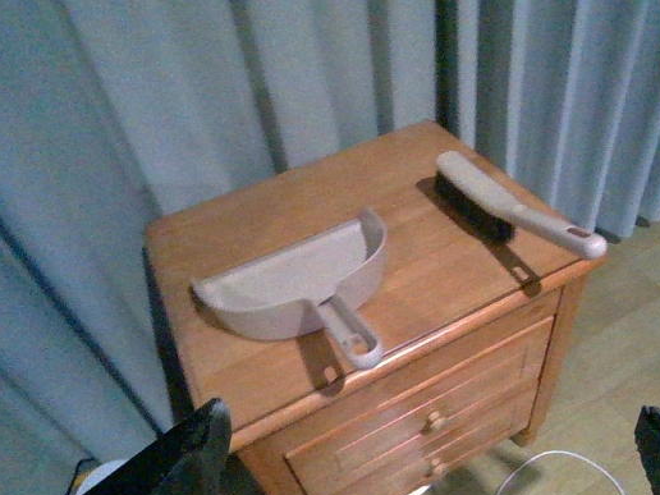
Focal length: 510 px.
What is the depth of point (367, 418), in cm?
57.2
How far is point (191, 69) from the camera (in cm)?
62.9
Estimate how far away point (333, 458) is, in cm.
59.4
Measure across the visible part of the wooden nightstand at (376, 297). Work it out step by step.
True span ≈ 51.0 cm
Edges: (298, 169), (471, 454)
Span in pixels = √((471 - 298)² + (454 - 169)²) = 333 px
